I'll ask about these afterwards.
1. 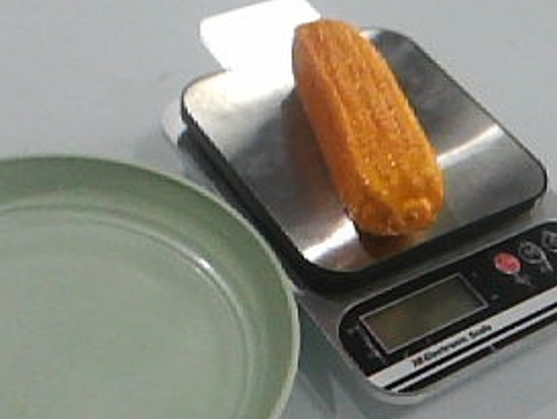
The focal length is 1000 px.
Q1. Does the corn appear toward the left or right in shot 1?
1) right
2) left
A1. 1) right

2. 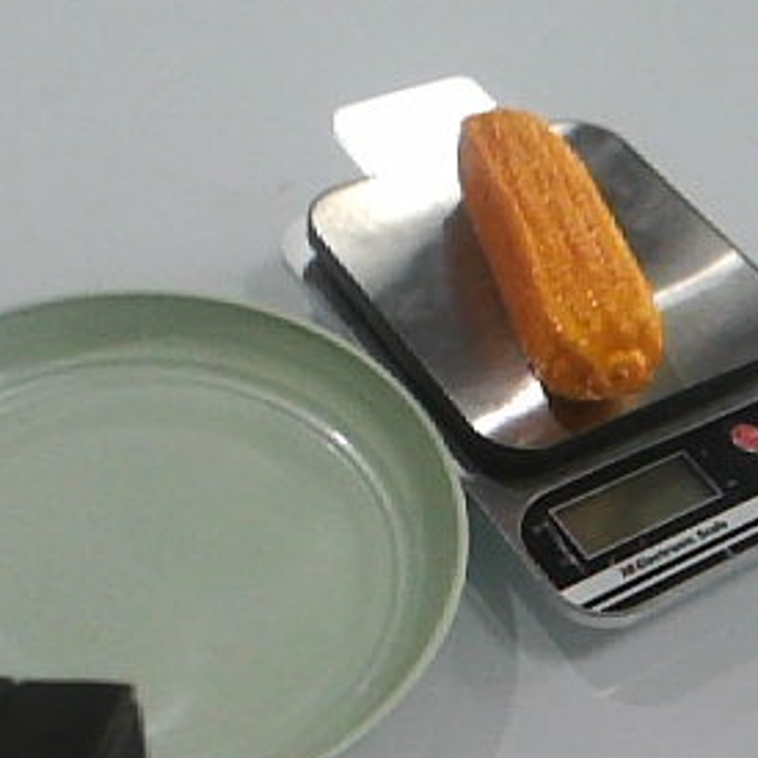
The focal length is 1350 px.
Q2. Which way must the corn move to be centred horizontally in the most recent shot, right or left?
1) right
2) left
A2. 2) left

